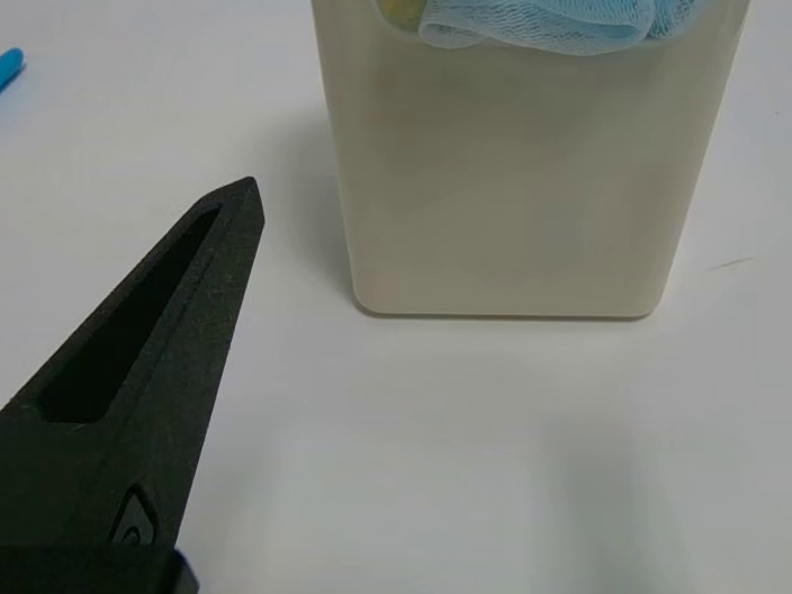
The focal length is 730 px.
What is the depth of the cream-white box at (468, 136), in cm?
20.9
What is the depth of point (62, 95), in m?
0.378
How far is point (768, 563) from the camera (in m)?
0.190
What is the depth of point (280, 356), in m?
0.243
